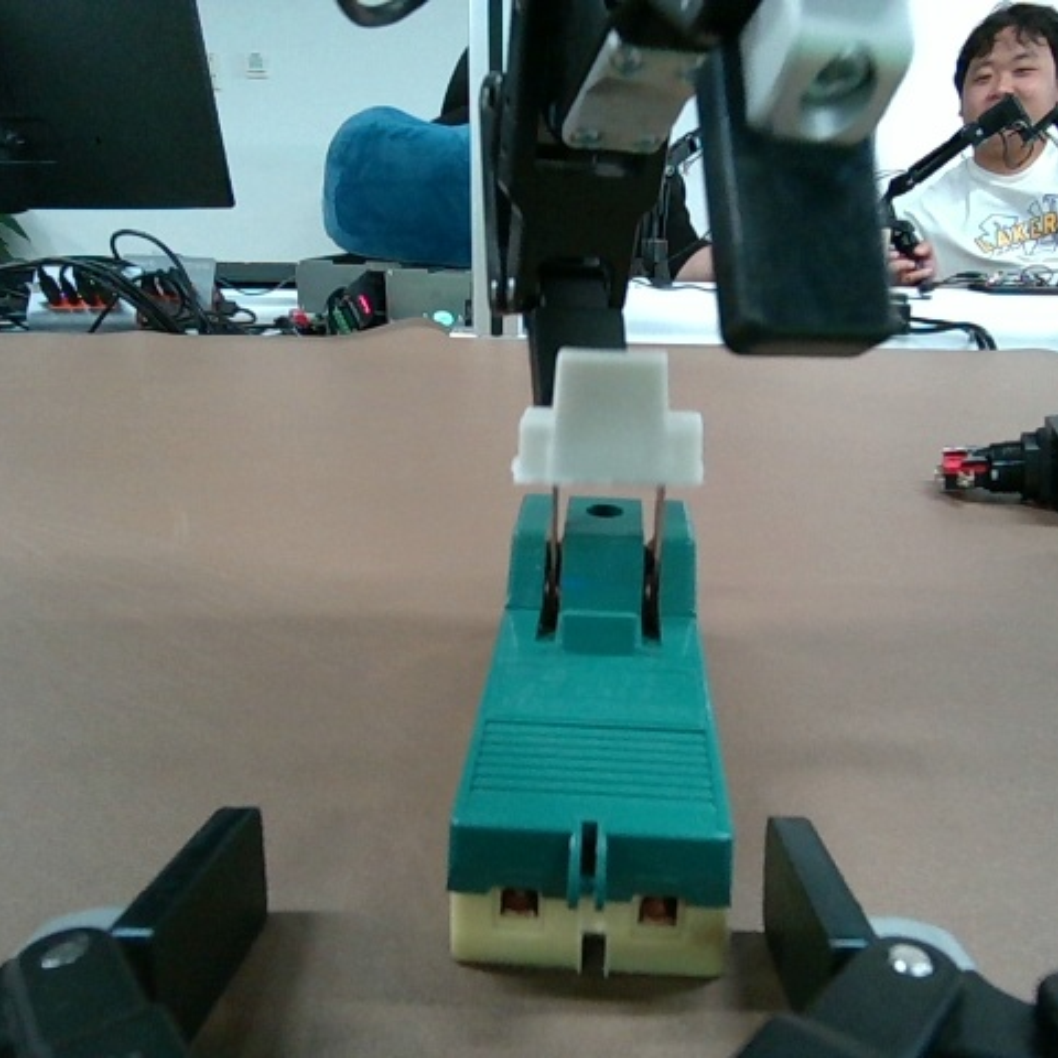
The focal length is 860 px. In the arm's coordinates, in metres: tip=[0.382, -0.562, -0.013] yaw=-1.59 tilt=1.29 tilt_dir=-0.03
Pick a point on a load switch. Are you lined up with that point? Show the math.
Load switch: pixel (594, 763)
Where the gripper would land, going straight down: (515, 861)
Error right in the image ~ 0.013 m
Error up in the image ~ -0.013 m (as if seen from straight overhead; perspective puts the point's pixel above the landing spot)
Image right, in the arm's axes = (cos(yaw), sin(yaw)) = (cos(-1.59), sin(-1.59)) = (-0.019, -1.000)
Image up, in the arm's axes = (-sin(yaw), cos(yaw)) = (1.000, -0.019)
Move = error right * image right + error up * image up = 0.013 * (-0.019, -1.000) + (-0.013) * (1.000, -0.019) = (-0.013, -0.013) m
New position = tip + move = (0.382, -0.562) + (-0.013, -0.013) = (0.369, -0.575) m
Distance to move = sqrt((-0.013)**2 + (-0.013)**2) = 0.018 m
Lined up (within 0.02 m)? 0.018 < 0.02, so yes
